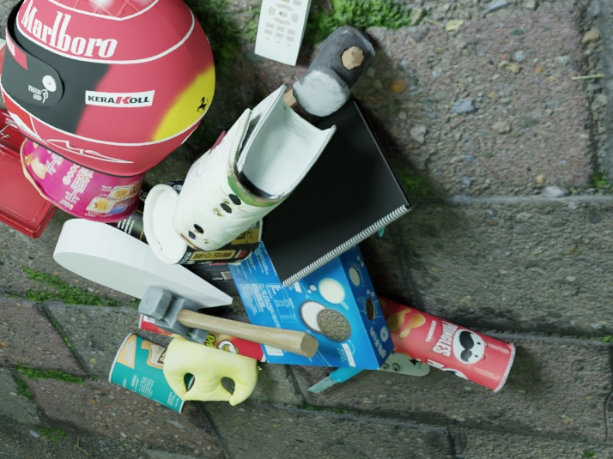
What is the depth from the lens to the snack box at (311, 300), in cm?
108.5
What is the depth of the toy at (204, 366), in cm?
136.1
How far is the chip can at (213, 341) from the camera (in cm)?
130.4
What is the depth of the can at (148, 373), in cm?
145.2
